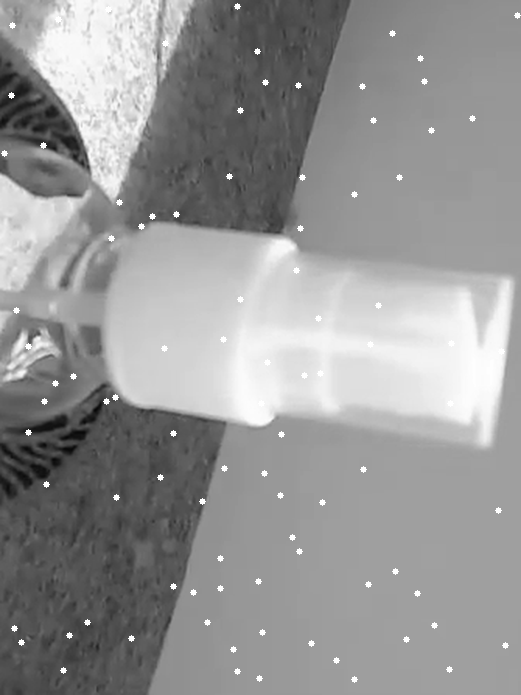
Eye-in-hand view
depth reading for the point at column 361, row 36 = 35 cm.
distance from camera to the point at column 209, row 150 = 27 cm.
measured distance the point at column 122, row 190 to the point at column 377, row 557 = 16 cm.
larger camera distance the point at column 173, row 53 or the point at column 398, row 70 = The point at column 398, row 70.
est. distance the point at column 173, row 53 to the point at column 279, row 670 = 22 cm.
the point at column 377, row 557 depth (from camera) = 26 cm.
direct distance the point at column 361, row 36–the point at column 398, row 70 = 3 cm.
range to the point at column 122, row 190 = 23 cm.
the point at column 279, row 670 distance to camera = 26 cm.
